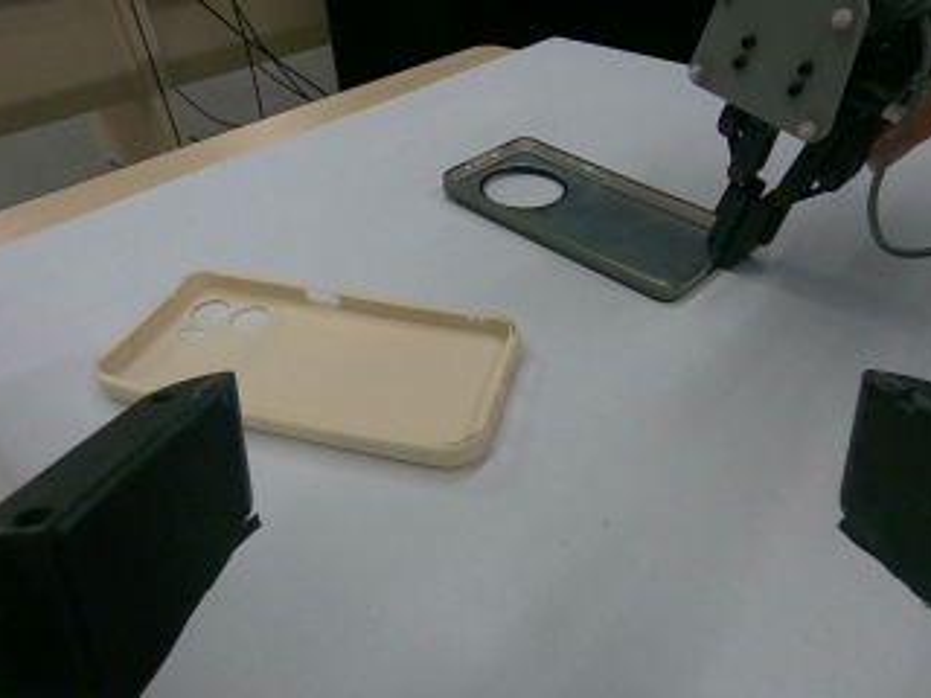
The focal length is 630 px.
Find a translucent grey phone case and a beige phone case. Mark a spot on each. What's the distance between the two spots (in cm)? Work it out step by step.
Translucent grey phone case: pixel (592, 216), depth ≈ 36.4 cm
Beige phone case: pixel (327, 362), depth ≈ 27.6 cm
Difference in the image plane ≈ 15.3 cm
Depth difference = 36.4 - 27.6 = 8.8 cm
Straight-line distance = √(difference in the image plane² + depth difference²) = √(15.3² + 8.8²) = 17.7 cm
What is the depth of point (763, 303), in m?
0.311
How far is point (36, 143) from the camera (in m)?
2.156
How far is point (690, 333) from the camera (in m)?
0.294
